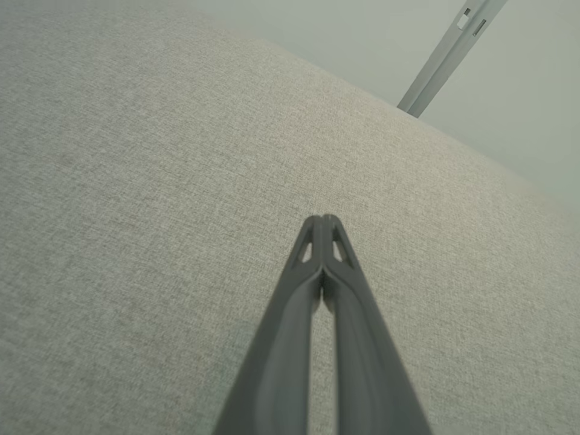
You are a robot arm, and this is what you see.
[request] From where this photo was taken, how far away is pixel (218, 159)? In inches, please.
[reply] About 8.1 inches.
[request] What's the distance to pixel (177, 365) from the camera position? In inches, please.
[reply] About 5.3 inches.
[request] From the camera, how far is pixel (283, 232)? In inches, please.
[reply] About 7.3 inches.
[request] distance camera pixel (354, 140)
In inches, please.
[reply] About 11.0 inches.
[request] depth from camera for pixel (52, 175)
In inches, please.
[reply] About 6.3 inches.
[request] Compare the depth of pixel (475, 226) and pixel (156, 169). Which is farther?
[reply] Pixel (475, 226).
